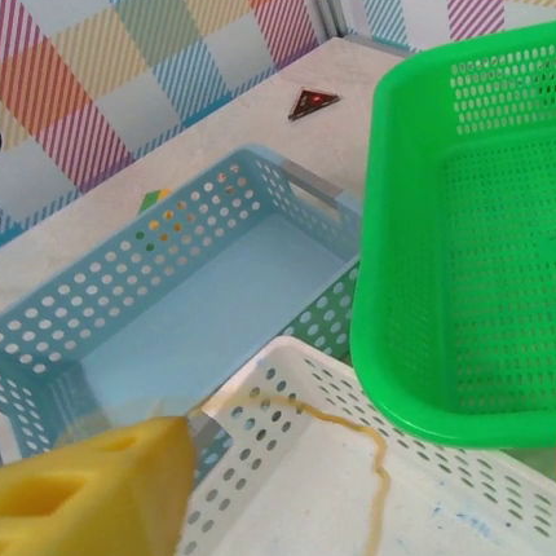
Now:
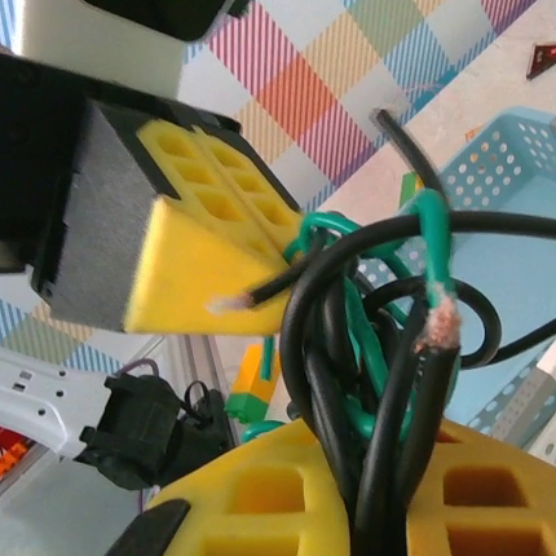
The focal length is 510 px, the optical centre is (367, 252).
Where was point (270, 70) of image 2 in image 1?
[5, 49]
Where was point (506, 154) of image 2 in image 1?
[244, 188]
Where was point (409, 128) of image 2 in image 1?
[171, 145]
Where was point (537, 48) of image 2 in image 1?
[303, 92]
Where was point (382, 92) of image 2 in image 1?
[147, 102]
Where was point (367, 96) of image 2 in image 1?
[130, 103]
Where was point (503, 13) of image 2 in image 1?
[286, 53]
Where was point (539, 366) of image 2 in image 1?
[204, 409]
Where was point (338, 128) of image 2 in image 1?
[90, 131]
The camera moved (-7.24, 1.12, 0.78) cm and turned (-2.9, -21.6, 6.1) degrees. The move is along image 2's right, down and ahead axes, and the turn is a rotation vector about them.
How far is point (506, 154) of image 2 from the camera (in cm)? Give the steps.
In image 1: (244, 188)
Lens distortion: small
Without the rotation = (244, 188) rotated by (2.9, 21.6, -6.1) degrees = (431, 166)
Parallax in x = 431 - 506 = -75 px
Pixels from centre = 431 - 367 = 64 px
Depth = (focal length * move right - pixels from centre * move ahead) / parallax = (510 * (-7.24) - 64 * 0.78) / (-75) = (-3692.4 - 49.92) / (-75) = -3742.32 / (-75) = 49.9 cm
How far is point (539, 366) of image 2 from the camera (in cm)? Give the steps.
In image 1: (204, 409)
Lens distortion: small
Without the rotation = (204, 409) rotated by (2.9, 21.6, -6.1) degrees = (417, 381)
Parallax in x = 417 - 539 = -122 px
Pixels from centre = 417 - 367 = 50 px
Depth = (focal length * move right - pixels from centre * move ahead) / parallax = (510 * (-7.24) - 50 * 0.78) / (-122) = (-3692.4 - 39) / (-122) = -3731.4 / (-122) = 30.6 cm
